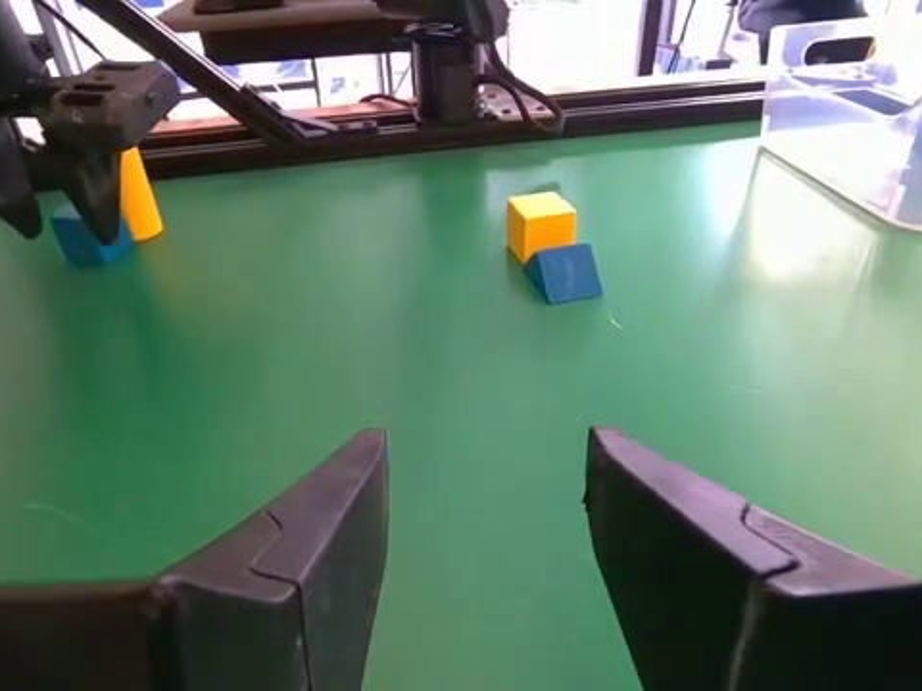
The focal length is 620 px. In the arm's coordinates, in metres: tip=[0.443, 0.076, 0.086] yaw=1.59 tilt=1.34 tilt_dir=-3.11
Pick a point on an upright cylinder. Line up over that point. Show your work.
Upright cylinder: at (139, 192)
Spot straight below the gripper: below the image
Gap right in the image ~ -0.198 m
Gap up in the image ~ 0.295 m
Image right, in the arm's axes = (cos(yaw), sin(yaw)) = (cos(1.59), sin(1.59)) = (-0.019, 1.000)
Image up, in the arm's axes = (-sin(yaw), cos(yaw)) = (-1.000, -0.019)
Move = gap right * image right + gap up * image up = -0.198 * (-0.019, 1.000) + 0.295 * (-1.000, -0.019) = (-0.291, -0.204) m
Target = tip + move = (0.443, 0.076) + (-0.291, -0.204) = (0.152, -0.128) m
Length of the move = sqrt((-0.291)**2 + (-0.204)**2) = 0.355 m
Lined up already (within 0.02 m)? 0.355 >= 0.02, so no
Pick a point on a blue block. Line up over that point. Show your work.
Blue block: at (93, 238)
Spot straight below the gripper: below the image
Gap right in the image ~ -0.218 m
Gap up in the image ~ 0.260 m
Image right, in the arm's axes = (cos(yaw), sin(yaw)) = (cos(1.59), sin(1.59)) = (-0.019, 1.000)
Image up, in the arm's axes = (-sin(yaw), cos(yaw)) = (-1.000, -0.019)
Move = gap right * image right + gap up * image up = -0.218 * (-0.019, 1.000) + 0.260 * (-1.000, -0.019) = (-0.256, -0.223) m
Target = tip + move = (0.443, 0.076) + (-0.256, -0.223) = (0.187, -0.147) m
Length of the move = sqrt((-0.256)**2 + (-0.223)**2) = 0.340 m
Lined up already (within 0.02 m)? 0.340 >= 0.02, so no
